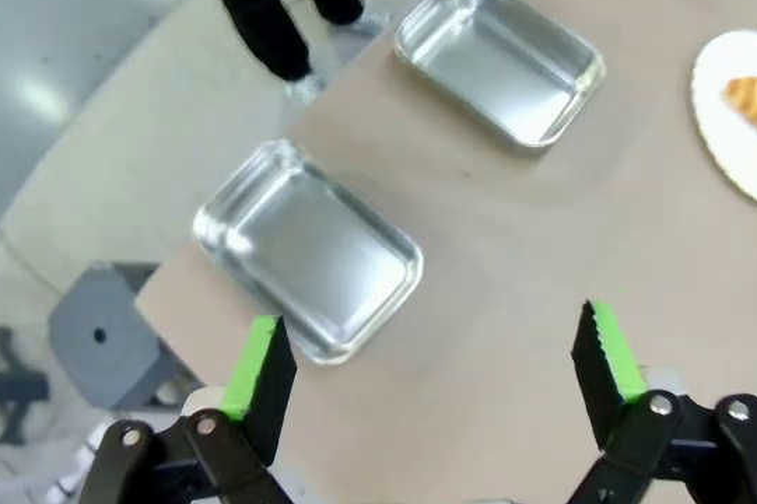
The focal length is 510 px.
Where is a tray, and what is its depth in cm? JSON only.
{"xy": [318, 258], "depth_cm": 46.9}
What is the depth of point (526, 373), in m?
0.430
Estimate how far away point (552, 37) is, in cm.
48.0
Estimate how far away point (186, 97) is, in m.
1.580
